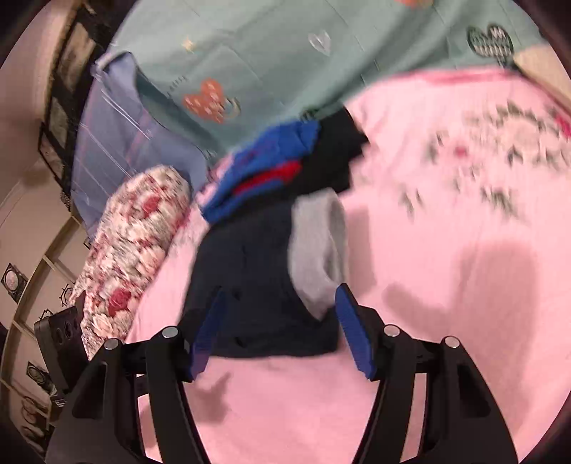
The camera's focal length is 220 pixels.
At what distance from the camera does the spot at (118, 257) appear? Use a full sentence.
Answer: In this image, the depth of the spot at (118, 257) is roughly 46.3 cm.
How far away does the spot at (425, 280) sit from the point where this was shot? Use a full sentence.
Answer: The spot at (425, 280) sits 14.6 cm from the camera.
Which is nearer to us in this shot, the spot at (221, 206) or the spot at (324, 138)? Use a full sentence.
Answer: Between the spot at (221, 206) and the spot at (324, 138), the one closer to the camera is the spot at (324, 138).
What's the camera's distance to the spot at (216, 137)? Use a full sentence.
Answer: The depth of the spot at (216, 137) is 61.3 cm.
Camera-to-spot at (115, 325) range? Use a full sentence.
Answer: The camera is separated from the spot at (115, 325) by 38.7 cm.
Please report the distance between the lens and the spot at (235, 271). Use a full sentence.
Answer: Relative to the camera, the spot at (235, 271) sits at a depth of 21.8 cm.
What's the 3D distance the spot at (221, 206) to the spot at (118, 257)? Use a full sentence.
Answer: The distance of the spot at (221, 206) from the spot at (118, 257) is about 35.6 cm.
